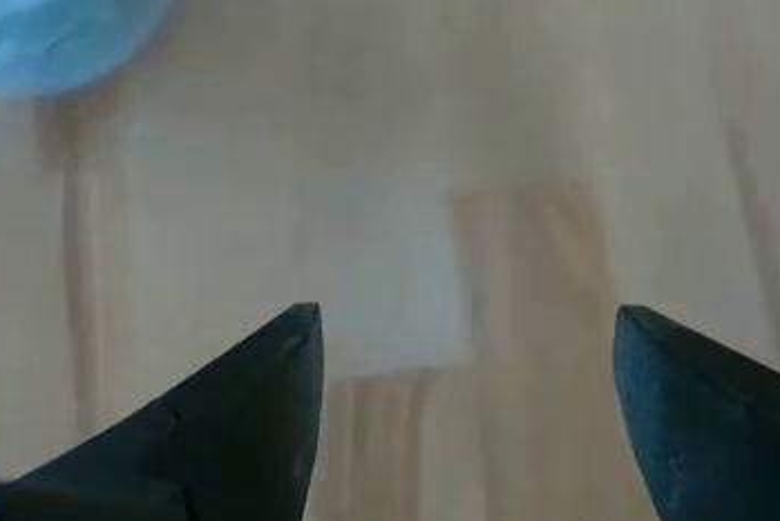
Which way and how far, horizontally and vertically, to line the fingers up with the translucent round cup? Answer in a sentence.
In the plane perpendicular to the gripper's axis, the tool must move to align with the translucent round cup by 87 mm to the left and 45 mm up.
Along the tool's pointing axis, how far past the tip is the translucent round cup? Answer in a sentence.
Measured along the approach axis, the fingertips are short of the translucent round cup by 50 mm.
